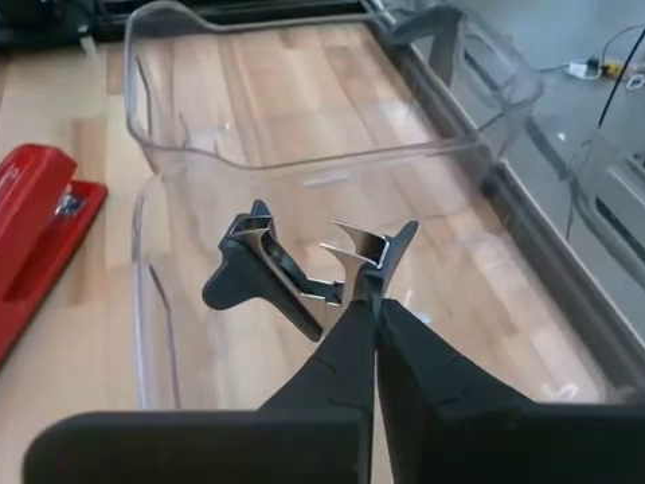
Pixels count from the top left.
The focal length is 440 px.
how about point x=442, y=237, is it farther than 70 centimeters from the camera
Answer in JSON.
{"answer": false}
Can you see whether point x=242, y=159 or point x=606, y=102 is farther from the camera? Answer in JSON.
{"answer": "point x=606, y=102"}
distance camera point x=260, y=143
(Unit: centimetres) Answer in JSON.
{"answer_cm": 38.8}
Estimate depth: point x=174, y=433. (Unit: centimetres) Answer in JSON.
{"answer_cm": 3.4}
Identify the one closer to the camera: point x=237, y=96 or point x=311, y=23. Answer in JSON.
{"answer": "point x=237, y=96"}
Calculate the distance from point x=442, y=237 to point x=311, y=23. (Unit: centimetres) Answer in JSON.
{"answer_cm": 33.9}
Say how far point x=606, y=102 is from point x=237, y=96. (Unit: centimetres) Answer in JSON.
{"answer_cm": 204.0}
